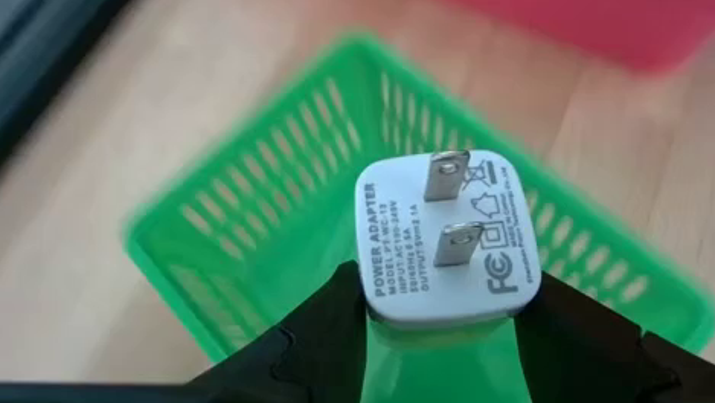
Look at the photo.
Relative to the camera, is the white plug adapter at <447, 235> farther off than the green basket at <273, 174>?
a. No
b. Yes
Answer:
a
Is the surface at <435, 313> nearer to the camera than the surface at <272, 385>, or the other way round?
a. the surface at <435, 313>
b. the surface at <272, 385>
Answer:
b
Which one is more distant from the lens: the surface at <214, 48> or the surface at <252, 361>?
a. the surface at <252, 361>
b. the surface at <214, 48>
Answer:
b
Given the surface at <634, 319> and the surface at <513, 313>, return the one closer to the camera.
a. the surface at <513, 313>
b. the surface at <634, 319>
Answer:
a
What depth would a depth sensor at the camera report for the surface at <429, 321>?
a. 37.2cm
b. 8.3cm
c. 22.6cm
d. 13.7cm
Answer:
b
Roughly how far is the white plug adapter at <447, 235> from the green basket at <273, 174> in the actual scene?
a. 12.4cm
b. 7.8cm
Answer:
a
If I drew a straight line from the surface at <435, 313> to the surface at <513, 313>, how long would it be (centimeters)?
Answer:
1.4cm
